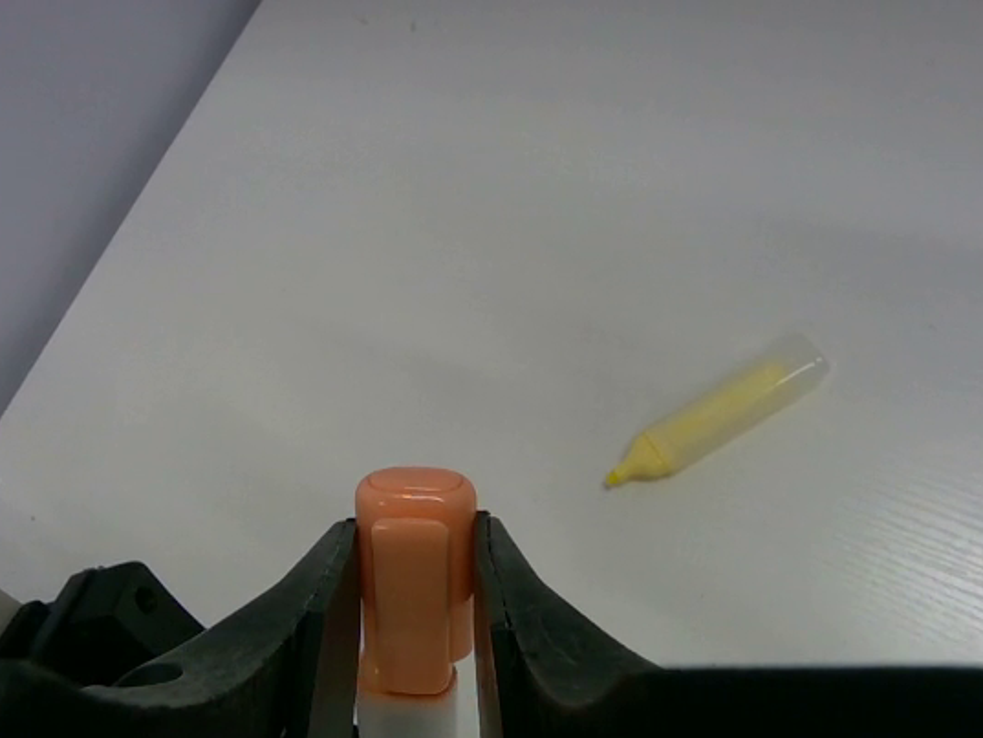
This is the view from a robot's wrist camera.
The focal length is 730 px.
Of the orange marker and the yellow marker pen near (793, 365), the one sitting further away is the yellow marker pen.
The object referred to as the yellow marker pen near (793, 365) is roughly 10.2 cm long.
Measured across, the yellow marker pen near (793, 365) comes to 2.2 cm.
